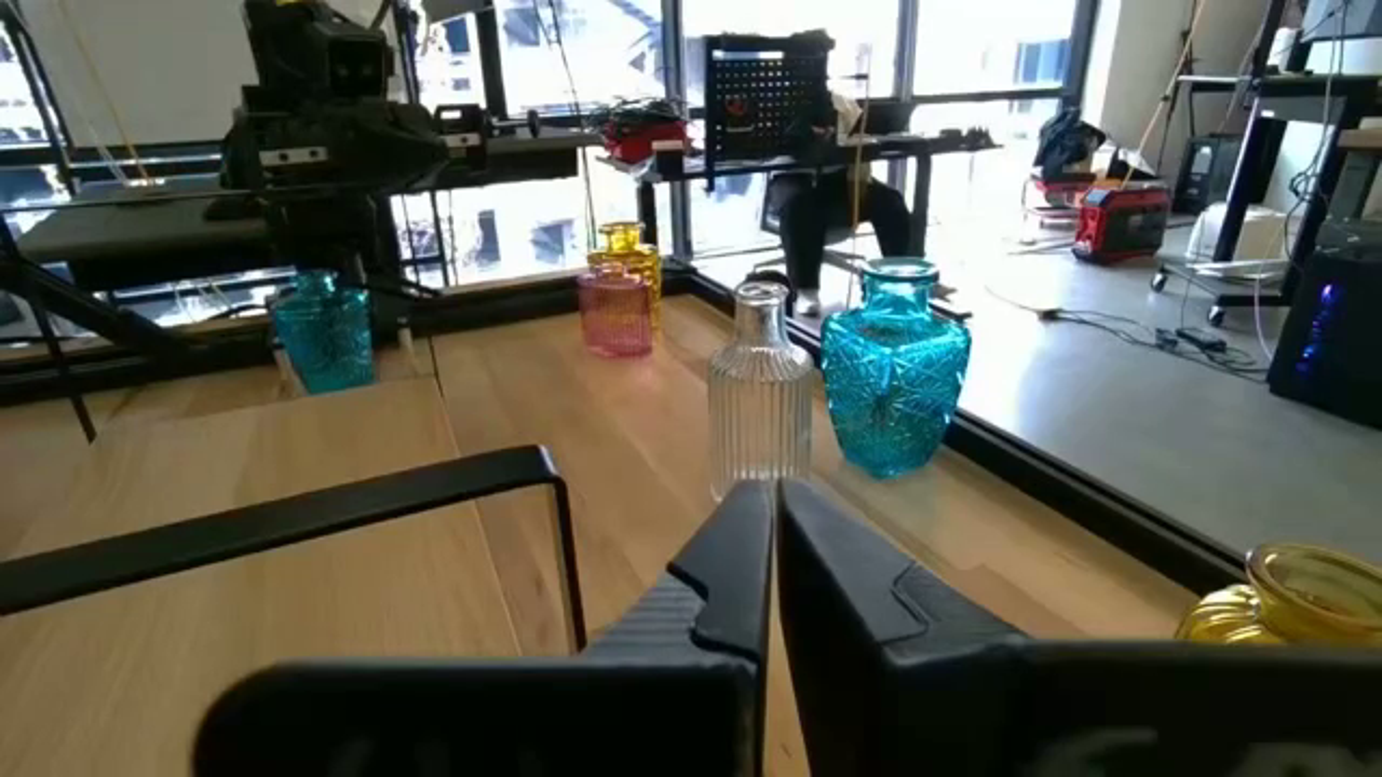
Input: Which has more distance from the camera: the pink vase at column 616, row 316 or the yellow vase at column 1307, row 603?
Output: pink vase
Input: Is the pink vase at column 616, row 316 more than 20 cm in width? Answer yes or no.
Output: No
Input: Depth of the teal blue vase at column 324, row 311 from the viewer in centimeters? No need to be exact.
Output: 55
